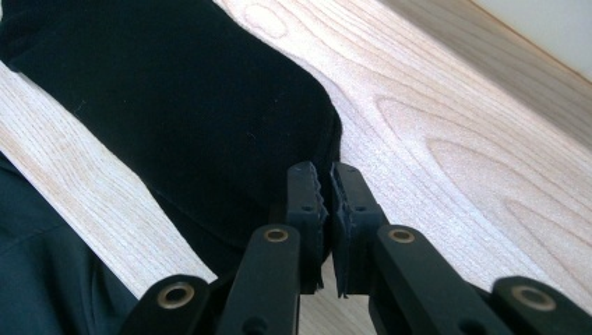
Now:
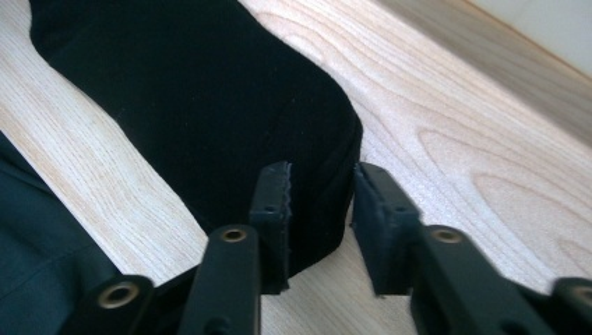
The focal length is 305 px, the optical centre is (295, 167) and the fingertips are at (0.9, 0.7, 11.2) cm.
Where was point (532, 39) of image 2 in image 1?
[485, 9]
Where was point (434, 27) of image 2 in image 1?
out of view
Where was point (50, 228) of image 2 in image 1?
[18, 208]
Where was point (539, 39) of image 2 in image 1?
[491, 8]
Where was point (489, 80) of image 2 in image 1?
[445, 49]
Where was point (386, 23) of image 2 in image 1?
out of view
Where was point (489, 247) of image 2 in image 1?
[441, 209]
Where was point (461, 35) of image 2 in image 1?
[419, 5]
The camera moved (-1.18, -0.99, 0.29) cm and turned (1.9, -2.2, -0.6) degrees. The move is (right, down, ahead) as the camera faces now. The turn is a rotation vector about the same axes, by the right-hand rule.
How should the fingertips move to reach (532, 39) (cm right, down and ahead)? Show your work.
Same point in image 1: (485, 9)
Lens distortion: small
With the camera's turn undone = (485, 9) rotated by (-1.9, 2.2, 0.6) degrees = (500, 20)
Shift in x = 500 − 532 = -32 px
Pixels from centre = 500 − 295 = 205 px
Depth = (focal length × move right − pixels from centre × move ahead) / shift = (305 × (-1.18) − 205 × 0.29) / (-32) = (-359.9 − 59.45) / (-32) = -419.35 / (-32) = 13.1 cm
Right of the camera = (x − centre x) × depth / focal length = (532 − 295) × 13.1 / 305 = 10.2 cm
Down from the camera = (y − centre y) × depth / focal length = (39 − 167) × 13.1 / 305 = -5.5 cm
From the fingertips = (right, down, depth) − fingertips = (10.2, -5.5, 13.1) − (0.9, 0.7, 11.2) = (9.3, -6.2, 1.9) cm
Is that point where the fingertips would close? no
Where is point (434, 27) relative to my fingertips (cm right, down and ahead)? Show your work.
Same point in image 1: out of view, so can't triangulate
Depth by eye ≈ 14.0 cm
Right of the camera = (x − centre x) × depth / focal length = (434 − 295) × 14.0 / 305 = 6.4 cm
Down from the camera = (y − centre y) × depth / focal length = (27 − 167) × 14.0 / 305 = -6.4 cm
From the fingertips = (right, down, depth) − fingertips = (6.4, -6.4, 14.0) − (0.9, 0.7, 11.2) = (5.5, -7.1, 2.8) cm
Is that point where the fingertips would close? no
